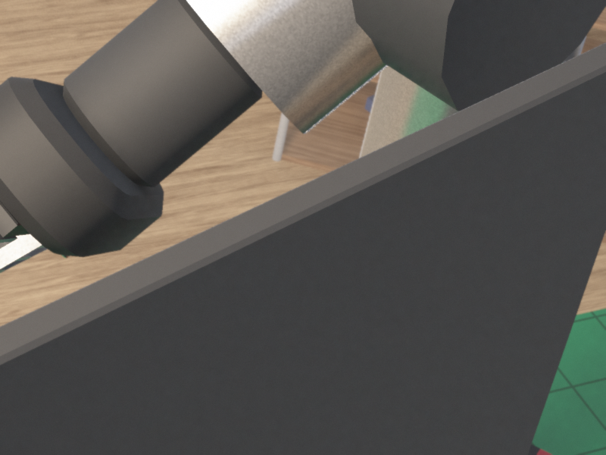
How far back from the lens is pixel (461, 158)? around 17.4 inches
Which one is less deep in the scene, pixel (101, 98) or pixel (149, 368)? pixel (149, 368)
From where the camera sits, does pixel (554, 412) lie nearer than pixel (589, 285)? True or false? true
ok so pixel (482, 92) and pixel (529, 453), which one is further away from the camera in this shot pixel (529, 453)
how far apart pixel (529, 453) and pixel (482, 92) around 20.2 inches
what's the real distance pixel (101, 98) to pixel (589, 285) around 74.4 inches
